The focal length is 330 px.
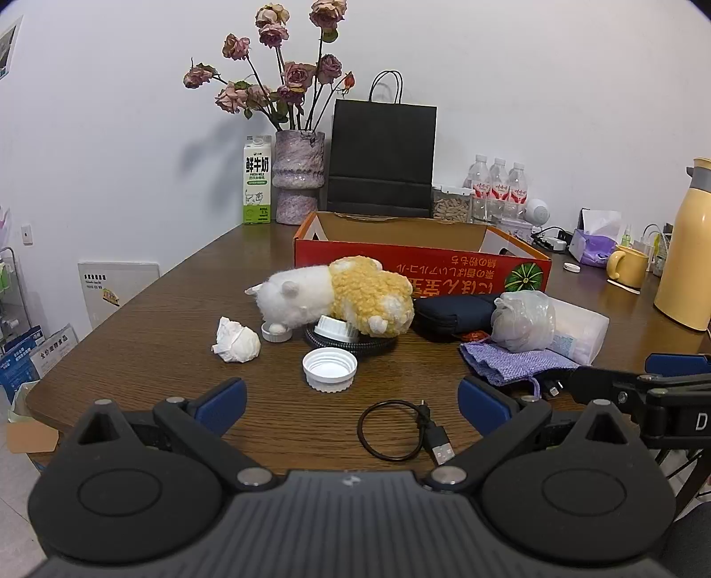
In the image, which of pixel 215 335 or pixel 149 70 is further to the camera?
pixel 149 70

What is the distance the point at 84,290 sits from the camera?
1.016 m

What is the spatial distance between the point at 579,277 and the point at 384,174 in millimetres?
515

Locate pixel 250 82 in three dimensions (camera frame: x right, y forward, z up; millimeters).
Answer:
(-291, 764, 610)

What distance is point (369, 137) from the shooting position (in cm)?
74.3

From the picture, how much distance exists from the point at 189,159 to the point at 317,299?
851 millimetres

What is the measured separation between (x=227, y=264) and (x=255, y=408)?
34.3 centimetres

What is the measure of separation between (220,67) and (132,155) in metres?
0.408

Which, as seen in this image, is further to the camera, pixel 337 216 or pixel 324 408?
pixel 337 216

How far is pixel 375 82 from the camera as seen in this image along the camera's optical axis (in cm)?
76.2

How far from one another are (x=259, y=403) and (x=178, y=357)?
0.330 ft

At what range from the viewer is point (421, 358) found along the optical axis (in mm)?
292

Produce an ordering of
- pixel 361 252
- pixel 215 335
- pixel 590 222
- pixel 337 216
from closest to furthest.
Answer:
1. pixel 215 335
2. pixel 361 252
3. pixel 337 216
4. pixel 590 222

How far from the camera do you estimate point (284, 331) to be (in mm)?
291

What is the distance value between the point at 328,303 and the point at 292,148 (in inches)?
23.43

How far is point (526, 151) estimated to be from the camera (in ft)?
2.704

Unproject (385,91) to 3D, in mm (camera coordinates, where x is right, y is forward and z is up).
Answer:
(89, 784, 566)

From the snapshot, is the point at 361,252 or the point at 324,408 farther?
the point at 361,252

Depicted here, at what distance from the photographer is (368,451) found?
190 mm

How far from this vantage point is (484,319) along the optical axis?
1.001ft

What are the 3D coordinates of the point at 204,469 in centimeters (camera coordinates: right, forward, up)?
(-3.1, 5.7, -3.5)

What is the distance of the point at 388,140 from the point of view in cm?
74.3

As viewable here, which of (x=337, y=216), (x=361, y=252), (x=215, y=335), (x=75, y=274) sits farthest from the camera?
(x=75, y=274)
